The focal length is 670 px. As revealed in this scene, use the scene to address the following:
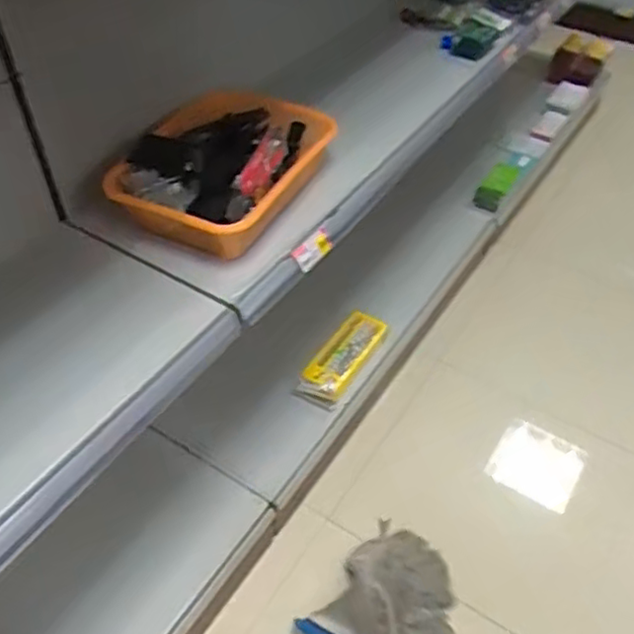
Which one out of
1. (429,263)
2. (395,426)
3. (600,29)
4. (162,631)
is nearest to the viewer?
(162,631)

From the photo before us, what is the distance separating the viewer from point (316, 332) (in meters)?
2.124

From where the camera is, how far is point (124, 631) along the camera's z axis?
1.319m

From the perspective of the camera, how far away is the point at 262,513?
150.7 centimetres

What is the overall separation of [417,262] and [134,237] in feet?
3.601

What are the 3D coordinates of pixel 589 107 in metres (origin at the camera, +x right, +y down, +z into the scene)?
(0.979, -0.755, 2.407)

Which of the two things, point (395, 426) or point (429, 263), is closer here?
point (395, 426)

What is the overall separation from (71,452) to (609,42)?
2.330 m

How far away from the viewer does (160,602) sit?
1349 mm

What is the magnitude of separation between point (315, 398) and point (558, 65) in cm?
156.4

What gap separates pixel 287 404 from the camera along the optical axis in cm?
169.3

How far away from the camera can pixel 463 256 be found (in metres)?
2.018

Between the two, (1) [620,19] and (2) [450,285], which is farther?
(1) [620,19]

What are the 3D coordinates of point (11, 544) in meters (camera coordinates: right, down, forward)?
(-0.385, 0.287, 0.843)

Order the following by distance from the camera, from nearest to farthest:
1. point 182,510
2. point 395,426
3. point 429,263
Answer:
point 182,510 < point 395,426 < point 429,263

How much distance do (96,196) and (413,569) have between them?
110.2 cm

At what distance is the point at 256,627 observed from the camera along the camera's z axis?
59.00 inches

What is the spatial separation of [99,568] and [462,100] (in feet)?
4.220

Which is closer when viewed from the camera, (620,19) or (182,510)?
(182,510)

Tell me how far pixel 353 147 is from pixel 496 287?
128.8 cm

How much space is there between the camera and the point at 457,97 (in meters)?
1.466

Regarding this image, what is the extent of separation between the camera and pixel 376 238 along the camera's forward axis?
2.032 metres

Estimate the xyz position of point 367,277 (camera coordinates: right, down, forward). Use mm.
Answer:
(158, -122, 2085)
